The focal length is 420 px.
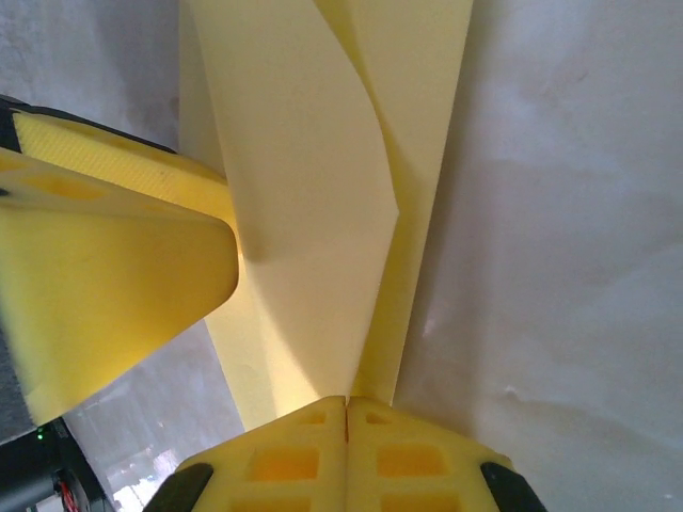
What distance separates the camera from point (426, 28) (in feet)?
0.226

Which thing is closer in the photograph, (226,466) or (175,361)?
(226,466)

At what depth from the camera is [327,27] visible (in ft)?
0.267

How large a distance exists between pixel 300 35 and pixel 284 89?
1.2 centimetres

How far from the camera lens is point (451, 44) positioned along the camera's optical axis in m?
0.066

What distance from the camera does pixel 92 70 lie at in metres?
0.174

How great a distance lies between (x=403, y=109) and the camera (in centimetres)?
7.5

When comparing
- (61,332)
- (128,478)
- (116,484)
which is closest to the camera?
(61,332)

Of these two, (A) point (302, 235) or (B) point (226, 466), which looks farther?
(A) point (302, 235)

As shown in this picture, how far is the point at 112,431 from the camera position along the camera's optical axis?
10.36 inches

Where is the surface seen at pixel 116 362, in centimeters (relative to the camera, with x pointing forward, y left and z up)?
(6.7, 3.6, -1.6)

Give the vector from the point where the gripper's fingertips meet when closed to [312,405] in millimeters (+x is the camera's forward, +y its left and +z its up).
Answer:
(-9, 7, 6)

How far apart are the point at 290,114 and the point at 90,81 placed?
136 mm

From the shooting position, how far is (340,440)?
0.071 meters

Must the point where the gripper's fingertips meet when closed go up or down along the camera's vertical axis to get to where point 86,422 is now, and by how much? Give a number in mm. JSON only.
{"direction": "down", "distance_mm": 87}

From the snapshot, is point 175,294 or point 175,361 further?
point 175,361

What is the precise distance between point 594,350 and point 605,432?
0.042 ft

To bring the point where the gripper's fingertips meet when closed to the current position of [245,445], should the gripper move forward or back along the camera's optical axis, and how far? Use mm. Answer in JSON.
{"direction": "back", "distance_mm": 24}

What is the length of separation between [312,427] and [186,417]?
0.119 m

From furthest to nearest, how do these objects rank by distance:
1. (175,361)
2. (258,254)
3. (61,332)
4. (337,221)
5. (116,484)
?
(116,484), (175,361), (258,254), (337,221), (61,332)

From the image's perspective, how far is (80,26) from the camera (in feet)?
0.570

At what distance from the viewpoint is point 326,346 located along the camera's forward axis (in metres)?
0.099

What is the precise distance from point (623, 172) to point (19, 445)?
18.52 inches

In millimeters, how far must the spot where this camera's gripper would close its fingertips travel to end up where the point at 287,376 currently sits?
24

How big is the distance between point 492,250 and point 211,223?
0.050 meters

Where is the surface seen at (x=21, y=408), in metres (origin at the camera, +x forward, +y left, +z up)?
(0.061, 0.047, -0.022)

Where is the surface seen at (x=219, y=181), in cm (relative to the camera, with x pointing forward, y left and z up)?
(11.2, 3.3, 2.1)
